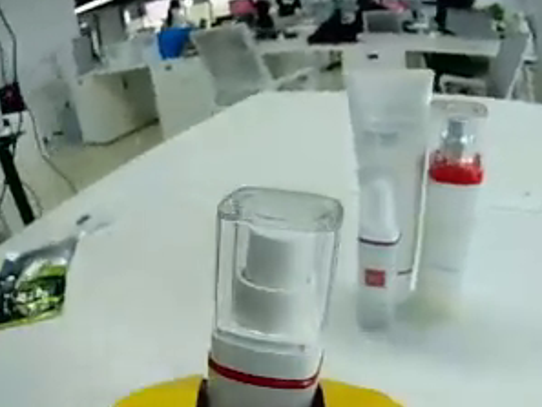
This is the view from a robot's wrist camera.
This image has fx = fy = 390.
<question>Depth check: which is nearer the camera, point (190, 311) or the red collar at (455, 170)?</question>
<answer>The red collar at (455, 170), by the look of it.</answer>
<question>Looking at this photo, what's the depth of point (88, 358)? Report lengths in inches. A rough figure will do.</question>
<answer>Somewhere near 11 in.</answer>
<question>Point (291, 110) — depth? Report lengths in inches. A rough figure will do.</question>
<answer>Roughly 36 in.</answer>
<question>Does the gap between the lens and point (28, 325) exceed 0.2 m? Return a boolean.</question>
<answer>True</answer>
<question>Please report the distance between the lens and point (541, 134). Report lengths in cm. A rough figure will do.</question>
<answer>It's about 62 cm away.</answer>
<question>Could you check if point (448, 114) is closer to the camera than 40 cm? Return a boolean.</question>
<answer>True</answer>
